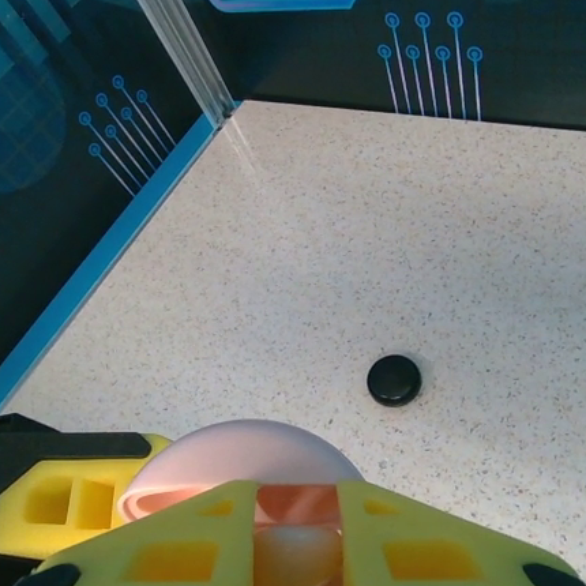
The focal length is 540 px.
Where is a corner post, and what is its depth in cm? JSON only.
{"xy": [179, 44], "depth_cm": 78.1}
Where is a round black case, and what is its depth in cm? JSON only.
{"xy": [393, 380], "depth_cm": 47.7}
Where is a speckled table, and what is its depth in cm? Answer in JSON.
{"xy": [507, 251], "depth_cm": 52.8}
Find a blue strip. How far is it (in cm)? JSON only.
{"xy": [81, 289], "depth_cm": 74.5}
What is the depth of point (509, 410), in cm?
44.6
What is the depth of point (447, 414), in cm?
46.3
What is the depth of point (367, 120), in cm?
70.9
